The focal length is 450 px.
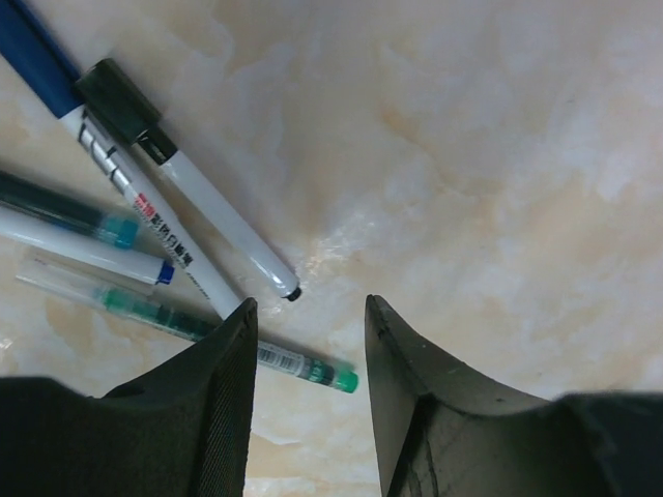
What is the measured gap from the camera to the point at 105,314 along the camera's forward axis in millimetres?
171

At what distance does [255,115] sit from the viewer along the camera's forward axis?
5.97 inches

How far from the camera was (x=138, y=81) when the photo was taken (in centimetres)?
14.0

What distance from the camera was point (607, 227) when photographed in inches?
7.97

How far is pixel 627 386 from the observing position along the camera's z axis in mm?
252

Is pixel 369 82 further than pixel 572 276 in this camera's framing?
No

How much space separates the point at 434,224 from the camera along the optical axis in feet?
0.603

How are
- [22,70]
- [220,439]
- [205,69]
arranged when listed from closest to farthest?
[220,439] → [22,70] → [205,69]

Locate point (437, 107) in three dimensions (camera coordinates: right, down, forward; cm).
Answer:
(3.8, -5.1, 16.4)

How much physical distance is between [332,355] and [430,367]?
11.7 cm

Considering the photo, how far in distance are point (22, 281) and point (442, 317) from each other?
17.0cm

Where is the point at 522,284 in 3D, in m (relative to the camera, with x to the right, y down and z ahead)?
(0.087, 0.016, 0.206)

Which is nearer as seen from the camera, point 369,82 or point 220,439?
point 220,439

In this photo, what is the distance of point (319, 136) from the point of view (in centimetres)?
15.9

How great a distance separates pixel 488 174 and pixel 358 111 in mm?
59

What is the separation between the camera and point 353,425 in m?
0.222

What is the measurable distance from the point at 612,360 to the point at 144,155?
0.248 meters
